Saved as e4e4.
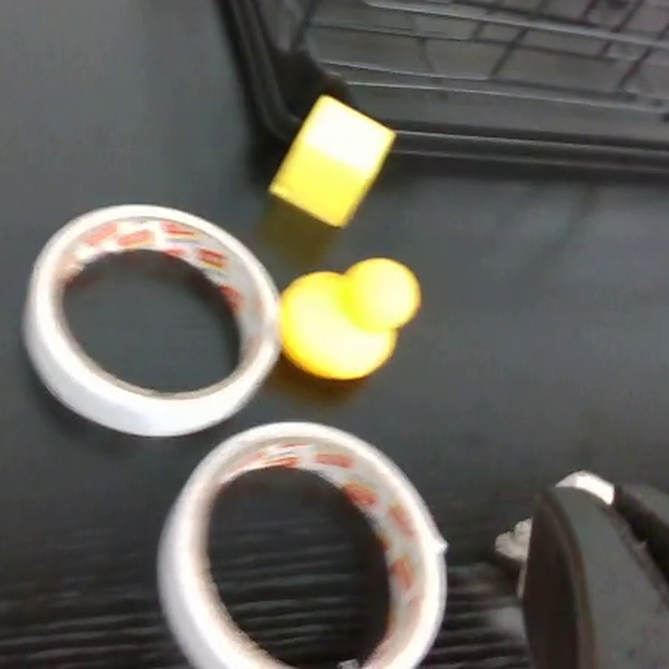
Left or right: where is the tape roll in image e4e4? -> left
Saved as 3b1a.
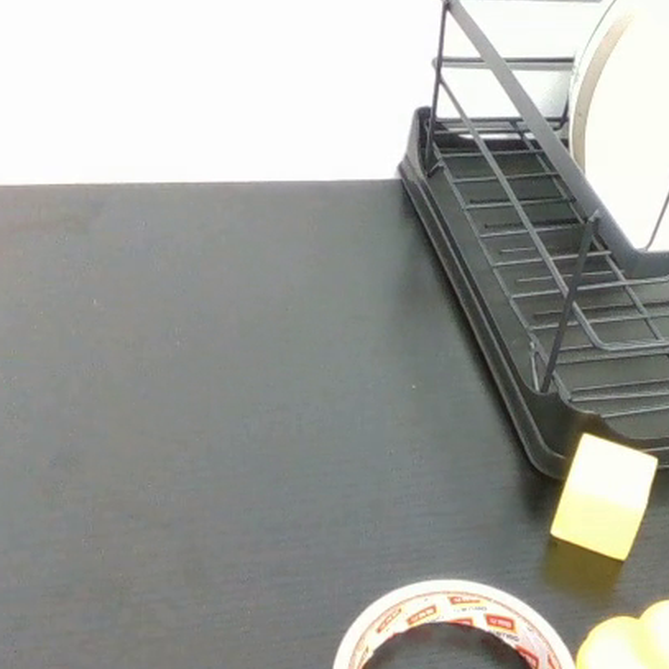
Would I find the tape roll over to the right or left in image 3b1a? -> right
